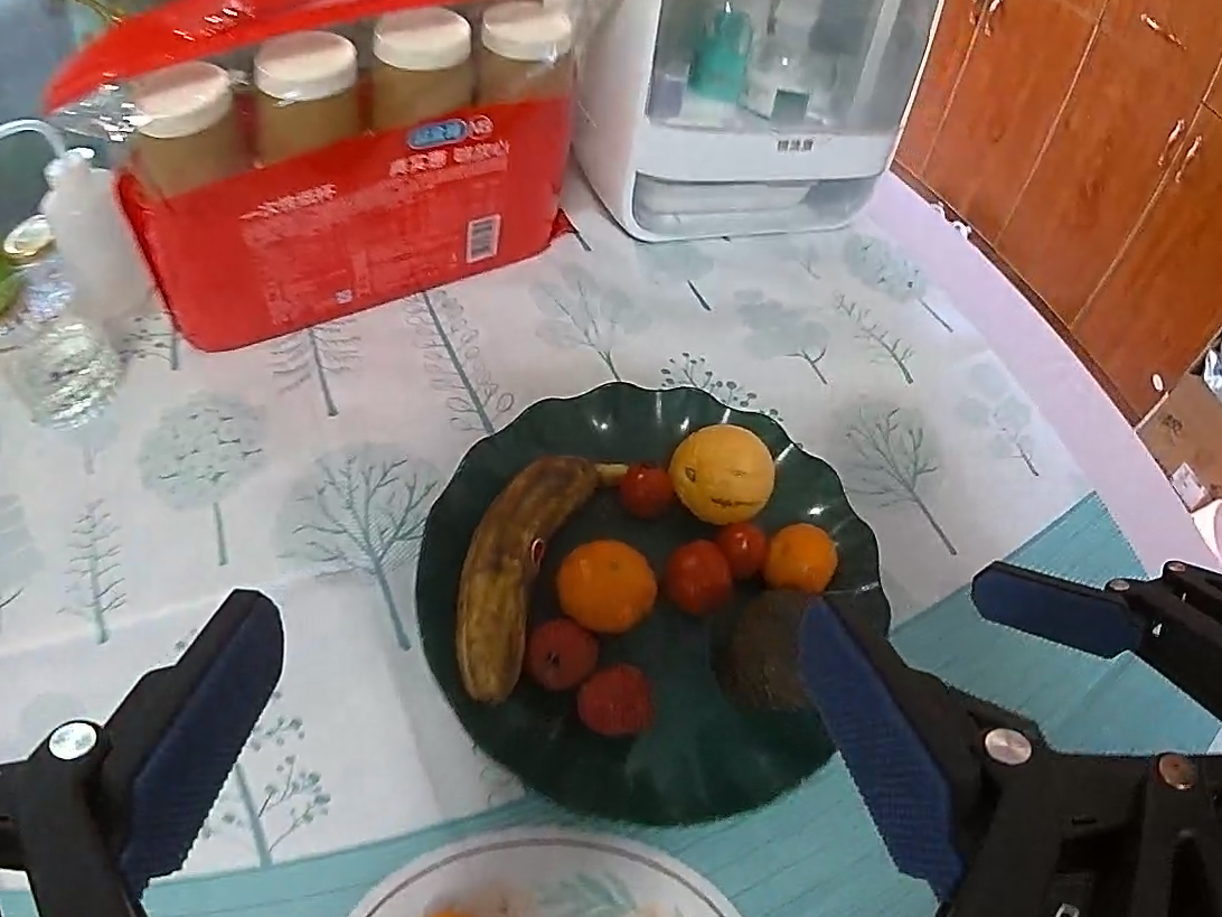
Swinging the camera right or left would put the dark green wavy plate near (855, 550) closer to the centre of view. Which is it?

Right.

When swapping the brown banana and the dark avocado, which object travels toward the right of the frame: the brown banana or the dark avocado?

The brown banana.

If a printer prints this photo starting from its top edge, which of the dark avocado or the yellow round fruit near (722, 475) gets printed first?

The yellow round fruit.

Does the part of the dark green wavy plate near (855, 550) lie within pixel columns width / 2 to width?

Yes.

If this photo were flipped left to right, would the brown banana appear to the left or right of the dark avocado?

Right.

